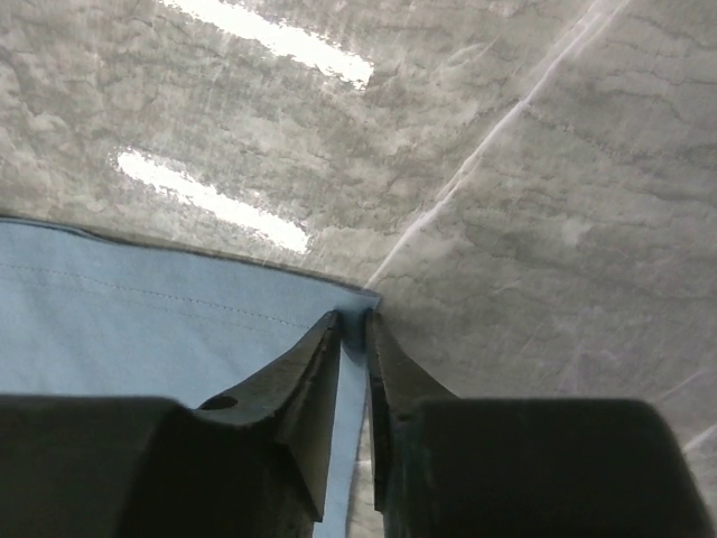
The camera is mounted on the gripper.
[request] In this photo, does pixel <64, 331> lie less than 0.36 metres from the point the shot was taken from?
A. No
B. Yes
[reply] B
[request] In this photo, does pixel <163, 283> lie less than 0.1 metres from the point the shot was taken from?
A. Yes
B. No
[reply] B
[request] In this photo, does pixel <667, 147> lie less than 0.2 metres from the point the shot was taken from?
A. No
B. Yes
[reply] B
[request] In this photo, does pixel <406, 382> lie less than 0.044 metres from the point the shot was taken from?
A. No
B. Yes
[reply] A
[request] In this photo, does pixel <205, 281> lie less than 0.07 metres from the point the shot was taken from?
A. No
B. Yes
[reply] A
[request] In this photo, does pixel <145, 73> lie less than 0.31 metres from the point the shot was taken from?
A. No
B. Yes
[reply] B
